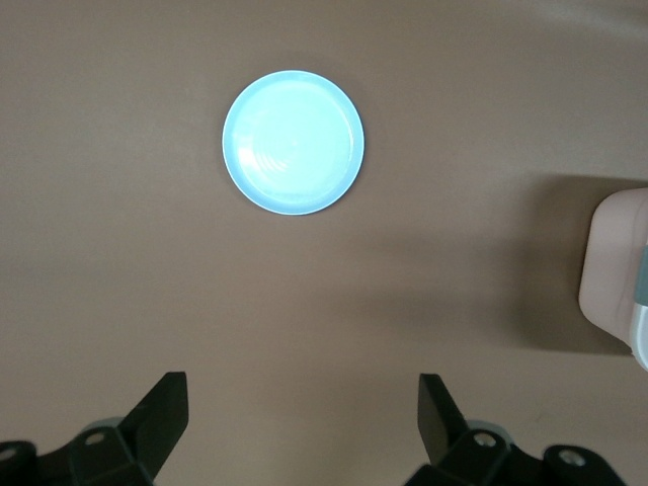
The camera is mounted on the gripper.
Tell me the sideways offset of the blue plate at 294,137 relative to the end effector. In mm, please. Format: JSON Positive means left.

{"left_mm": 35}

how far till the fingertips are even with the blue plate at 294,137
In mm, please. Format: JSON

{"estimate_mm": 379}

